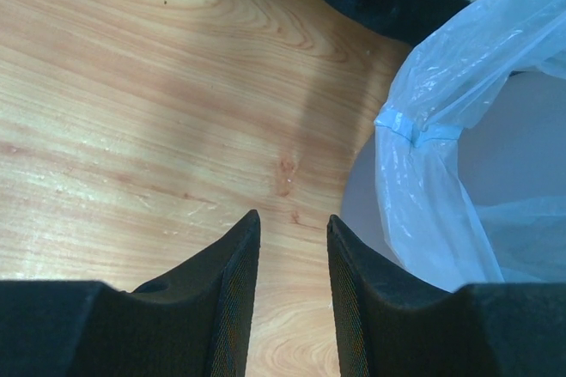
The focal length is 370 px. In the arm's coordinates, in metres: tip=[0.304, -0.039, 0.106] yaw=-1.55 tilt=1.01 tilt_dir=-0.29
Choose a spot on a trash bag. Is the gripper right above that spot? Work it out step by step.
Trash bag: pixel (538, 247)
Going straight down, the gripper lands at: (227, 211)
Gap right in the picture ≈ 0.139 m
Gap up in the picture ≈ -0.016 m
Picture right, in the arm's axes = (cos(yaw), sin(yaw)) = (cos(-1.55), sin(-1.55)) = (0.021, -1.000)
Picture up, in the arm's axes = (-sin(yaw), cos(yaw)) = (1.000, 0.021)
Move = gap right × picture right + gap up × picture up = 0.139 × (0.021, -1.000) + (-0.016) × (1.000, 0.021) = (-0.013, -0.139) m
Goal = tip + move = (0.304, -0.039) + (-0.013, -0.139) = (0.291, -0.178) m
Length of the move = √((-0.013)² + (-0.139)²) = 0.140 m
Lined up (within 0.02 m)? 0.140 ≥ 0.02, so no
